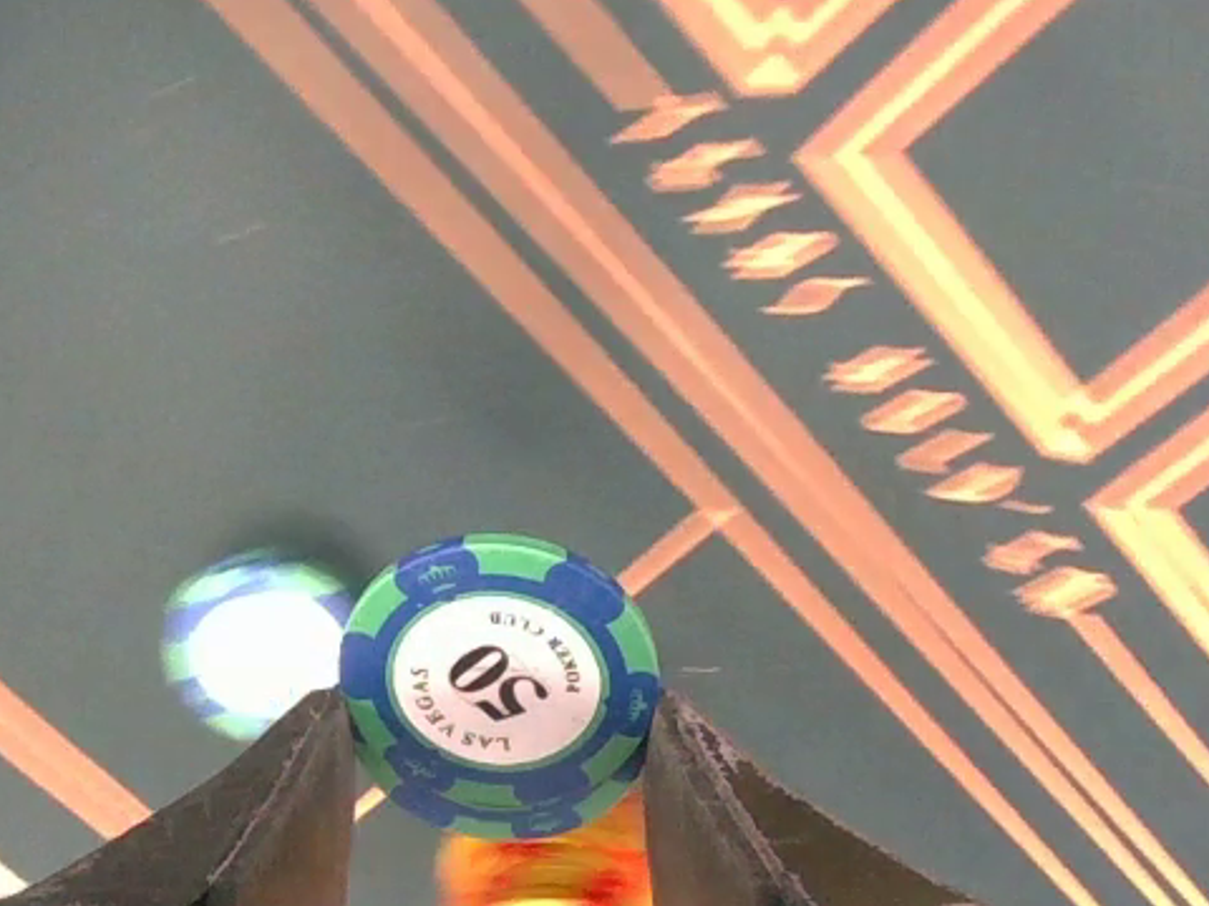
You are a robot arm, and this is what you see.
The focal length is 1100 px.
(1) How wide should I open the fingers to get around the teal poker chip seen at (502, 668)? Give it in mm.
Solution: 39
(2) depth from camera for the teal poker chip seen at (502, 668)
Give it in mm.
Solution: 132
